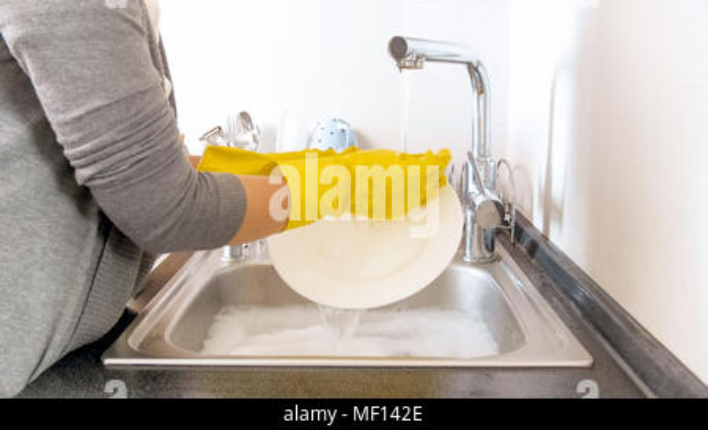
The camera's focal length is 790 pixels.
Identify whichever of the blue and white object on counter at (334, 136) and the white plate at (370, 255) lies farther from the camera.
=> the blue and white object on counter
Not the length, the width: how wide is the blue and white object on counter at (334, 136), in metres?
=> 0.068 m
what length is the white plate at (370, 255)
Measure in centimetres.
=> 22.1 cm
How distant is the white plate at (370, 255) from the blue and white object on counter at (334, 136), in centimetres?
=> 31.4 cm
